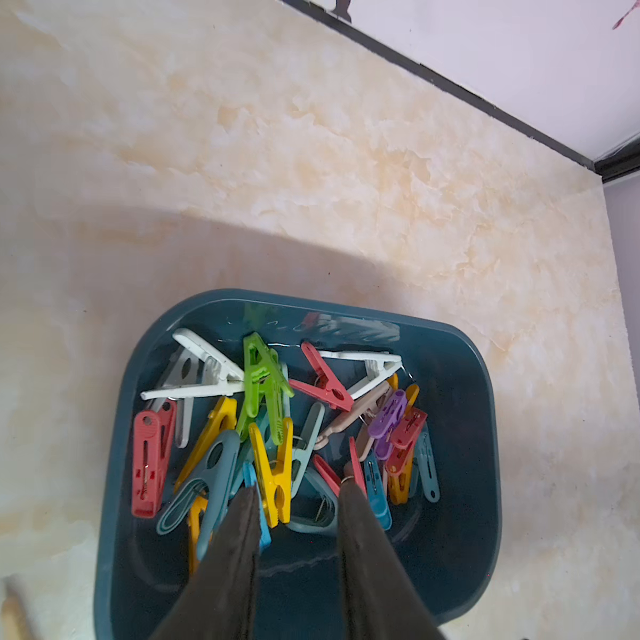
Q: The box seen at <470, 444> vs. the heaped pegs seen at <326, 382>: which is closer to the gripper fingertips?
A: heaped pegs
Q: For a robot that picked up the box seen at <470, 444>, which way would it carry it to reach the yellow peg seen at <272, 470>, left or right in the frame?
A: left
